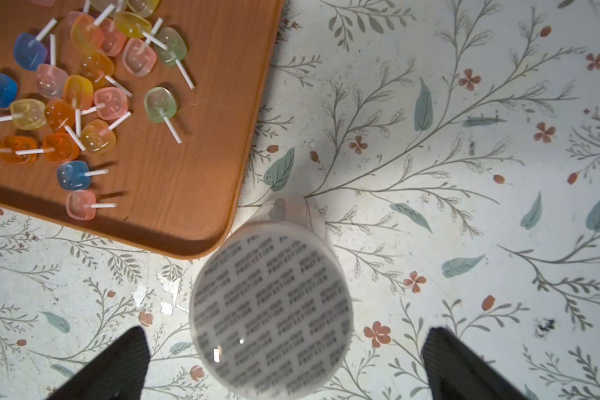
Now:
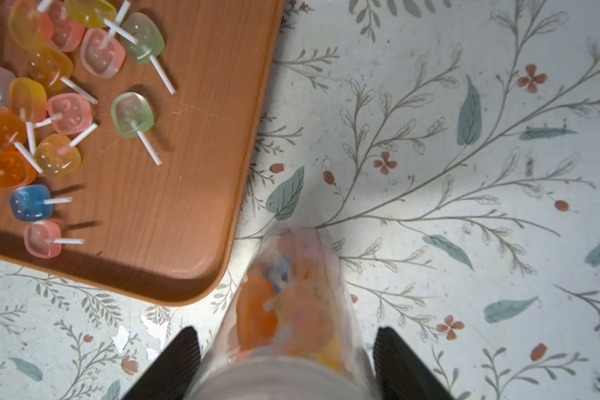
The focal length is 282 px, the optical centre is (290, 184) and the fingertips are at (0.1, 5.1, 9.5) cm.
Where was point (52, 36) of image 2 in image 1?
[102, 44]
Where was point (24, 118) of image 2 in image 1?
[74, 105]
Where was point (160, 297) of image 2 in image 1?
[176, 253]
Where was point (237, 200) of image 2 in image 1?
[240, 174]
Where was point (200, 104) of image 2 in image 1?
[213, 97]
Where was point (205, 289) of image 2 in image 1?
[212, 246]
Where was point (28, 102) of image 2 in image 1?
[79, 93]
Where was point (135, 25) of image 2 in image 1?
[165, 36]
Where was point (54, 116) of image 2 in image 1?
[98, 105]
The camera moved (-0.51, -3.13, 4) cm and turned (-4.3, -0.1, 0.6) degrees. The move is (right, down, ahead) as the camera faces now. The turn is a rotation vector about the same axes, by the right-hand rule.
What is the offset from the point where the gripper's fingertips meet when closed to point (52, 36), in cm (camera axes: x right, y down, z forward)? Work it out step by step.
Match in image 1: (102, 44)
Lens distortion: small
Without the rotation = (102, 44) rotated by (4.3, 0.1, -0.6) degrees = (93, 19)
Parallax in x = 93 − 52 = 41 px
Pixels from centre = 93 − 290 = -197 px
Depth = (focal length × move right − pixels from centre × move ahead) ÷ parallax = (282 × (-0.51) − (-197) × 4) ÷ 41 = (-143.82 − (-788)) ÷ 41 = 644.18 ÷ 41 = 15.7 cm
Right of the camera ≈ -13.3 cm
Down from the camera ≈ -7.7 cm
From the fingertips = (right, down, depth) − fingertips = (-13.3, -7.7, 15.7) − (0.1, 5.1, 9.5) = (-13.4, -12.8, 6.2) cm
Is that point where the fingertips would close? no
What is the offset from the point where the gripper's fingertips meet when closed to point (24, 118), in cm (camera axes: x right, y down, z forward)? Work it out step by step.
Match in image 1: (74, 105)
Lens distortion: small
Without the rotation = (74, 105) rotated by (4.3, 0.1, -0.6) degrees = (69, 84)
Parallax in x = 69 − 24 = 45 px
Pixels from centre = 69 − 290 = -221 px
Depth = (focal length × move right − pixels from centre × move ahead) ÷ parallax = (282 × (-0.51) − (-221) × 4) ÷ 45 = (-143.82 − (-884)) ÷ 45 = 740.18 ÷ 45 = 16.4 cm
Right of the camera ≈ -15.5 cm
Down from the camera ≈ -3.6 cm
From the fingertips = (right, down, depth) − fingertips = (-15.5, -3.6, 16.4) − (0.1, 5.1, 9.5) = (-15.6, -8.7, 6.9) cm
Is that point where the fingertips would close? no
